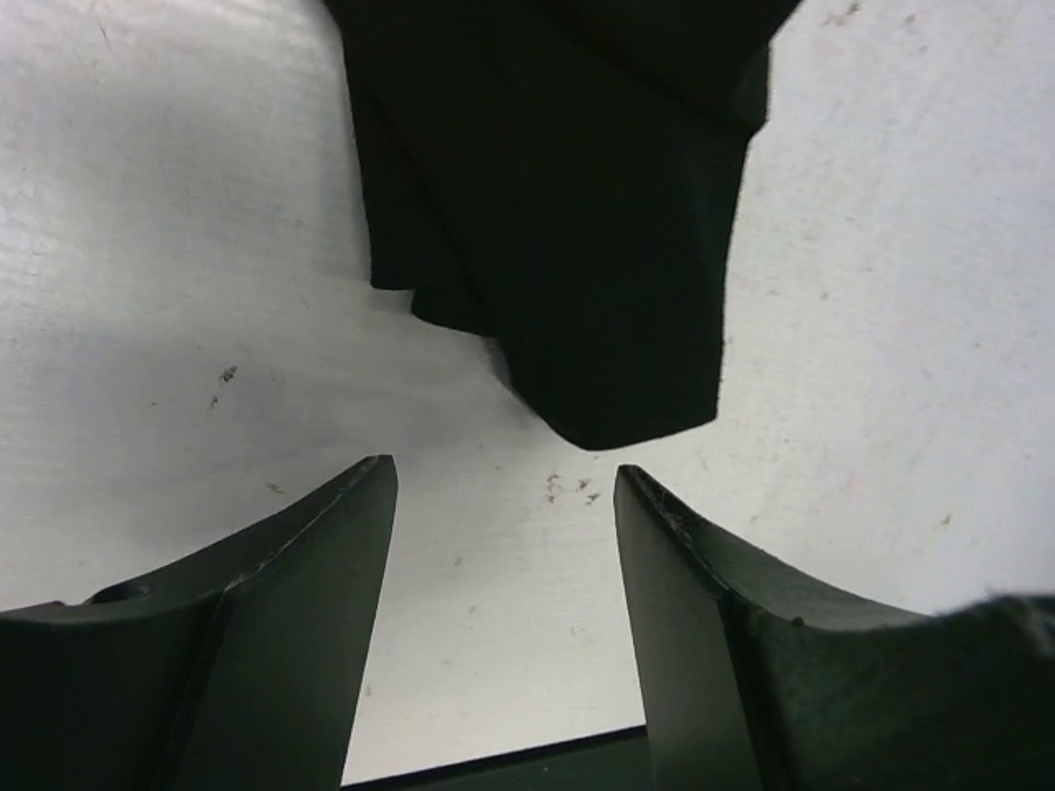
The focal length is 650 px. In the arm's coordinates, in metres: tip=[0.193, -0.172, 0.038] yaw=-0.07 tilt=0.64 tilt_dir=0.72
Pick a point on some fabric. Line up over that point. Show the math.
Fabric: pixel (551, 144)
Going straight down, the gripper lands at: (459, 429)
Gap right in the picture ≈ 0.020 m
Gap up in the picture ≈ 0.070 m
Picture right, in the arm's axes = (cos(yaw), sin(yaw)) = (cos(-0.07), sin(-0.07)) = (0.998, -0.070)
Picture up, in the arm's axes = (-sin(yaw), cos(yaw)) = (0.070, 0.998)
Move = gap right × picture right + gap up × picture up = 0.020 × (0.998, -0.070) + 0.070 × (0.070, 0.998) = (0.025, 0.068) m
Goal = tip + move = (0.193, -0.172) + (0.025, 0.068) = (0.218, -0.104) m
Length of the move = √(0.025² + 0.068²) = 0.072 m
Already lined up (within 0.02 m)? 0.072 ≥ 0.02, so no
